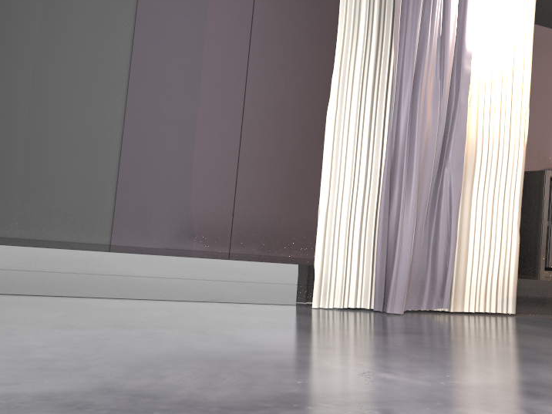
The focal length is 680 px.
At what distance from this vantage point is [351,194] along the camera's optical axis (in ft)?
16.5

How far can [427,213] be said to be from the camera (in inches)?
206

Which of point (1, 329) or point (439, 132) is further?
point (439, 132)

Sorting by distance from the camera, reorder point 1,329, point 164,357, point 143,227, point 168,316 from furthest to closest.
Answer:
point 143,227
point 168,316
point 1,329
point 164,357

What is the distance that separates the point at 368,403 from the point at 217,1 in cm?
439

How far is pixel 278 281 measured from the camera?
5006 mm

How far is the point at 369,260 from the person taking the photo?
5.10m

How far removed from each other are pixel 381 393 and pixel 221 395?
588 millimetres

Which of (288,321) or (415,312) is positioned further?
(415,312)

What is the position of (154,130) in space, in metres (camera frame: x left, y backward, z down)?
(1.00, -5.67, -0.63)

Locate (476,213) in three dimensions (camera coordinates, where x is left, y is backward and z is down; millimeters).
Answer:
(-1630, -5493, 57)

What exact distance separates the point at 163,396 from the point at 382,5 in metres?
3.85

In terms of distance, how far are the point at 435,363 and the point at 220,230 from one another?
120 inches

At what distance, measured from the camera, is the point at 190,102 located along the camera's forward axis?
5780 millimetres

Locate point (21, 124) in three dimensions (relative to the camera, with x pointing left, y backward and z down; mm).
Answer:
(1942, -5309, -633)

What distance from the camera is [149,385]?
2.32 metres

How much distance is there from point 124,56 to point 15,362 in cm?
359

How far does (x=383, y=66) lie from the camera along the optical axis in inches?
203

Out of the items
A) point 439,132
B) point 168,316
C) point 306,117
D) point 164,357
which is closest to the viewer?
point 164,357

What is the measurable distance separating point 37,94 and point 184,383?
12.0 feet

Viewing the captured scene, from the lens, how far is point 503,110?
560 cm

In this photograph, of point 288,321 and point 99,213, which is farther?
point 99,213

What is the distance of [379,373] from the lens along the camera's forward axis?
9.20 ft
